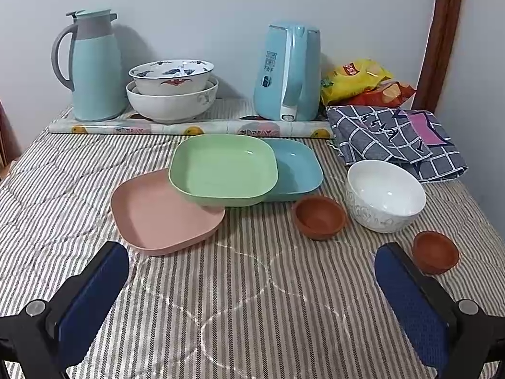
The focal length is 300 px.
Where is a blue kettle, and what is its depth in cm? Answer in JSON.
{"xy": [288, 71], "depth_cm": 50.8}
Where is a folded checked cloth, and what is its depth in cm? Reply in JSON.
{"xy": [394, 133], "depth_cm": 54.1}
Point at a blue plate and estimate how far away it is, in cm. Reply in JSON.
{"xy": [295, 167], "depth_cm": 49.0}
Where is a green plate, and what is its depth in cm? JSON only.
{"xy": [223, 167], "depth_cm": 43.2}
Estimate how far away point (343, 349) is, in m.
0.25
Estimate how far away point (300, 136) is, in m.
0.58
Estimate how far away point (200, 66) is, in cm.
64.0
